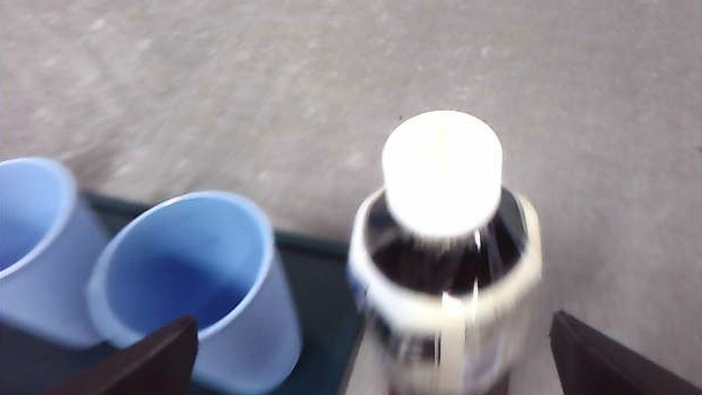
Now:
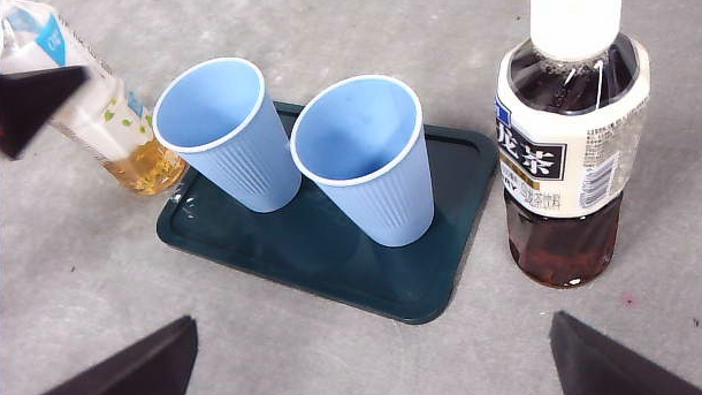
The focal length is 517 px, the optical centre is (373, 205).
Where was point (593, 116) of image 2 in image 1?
[471, 306]
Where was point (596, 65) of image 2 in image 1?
[473, 241]
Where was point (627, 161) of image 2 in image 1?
[518, 340]
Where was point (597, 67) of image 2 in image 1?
[474, 244]
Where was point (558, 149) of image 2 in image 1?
[430, 337]
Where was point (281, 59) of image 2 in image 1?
[129, 146]
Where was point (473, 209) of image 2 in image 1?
[347, 345]
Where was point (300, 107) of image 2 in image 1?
[147, 207]
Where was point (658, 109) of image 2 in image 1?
[548, 229]
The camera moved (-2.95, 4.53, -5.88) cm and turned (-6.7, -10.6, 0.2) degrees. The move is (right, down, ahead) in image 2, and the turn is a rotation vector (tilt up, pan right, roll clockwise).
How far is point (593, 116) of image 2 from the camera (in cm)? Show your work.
Same point in image 1: (471, 306)
Lens distortion: small
With the camera's turn undone = (471, 306) rotated by (6.7, 10.6, -0.2) degrees = (573, 247)
Shift in y = 247 - 116 = 131 px
Pixels from centre = 247 - 205 = 42 px
Depth = (focal length * move down - pixels from centre * move ahead) / shift = (517 * 4.53 - 42 * (-5.88)) / 131 = (2342.01 - (-246.96)) / 131 = 2588.97 / 131 = 19.8 cm
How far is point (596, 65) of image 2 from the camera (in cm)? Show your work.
Same point in image 1: (473, 241)
Lens distortion: small
With the camera's turn undone = (473, 241) rotated by (6.7, 10.6, -0.2) degrees = (577, 180)
Shift in y = 180 - 65 = 115 px
Pixels from centre = 180 - 205 = -25 px
Depth = (focal length * move down - pixels from centre * move ahead) / shift = (517 * 4.53 - (-25) * (-5.88)) / 115 = (2342.01 - 147) / 115 = 2195.01 / 115 = 19.1 cm
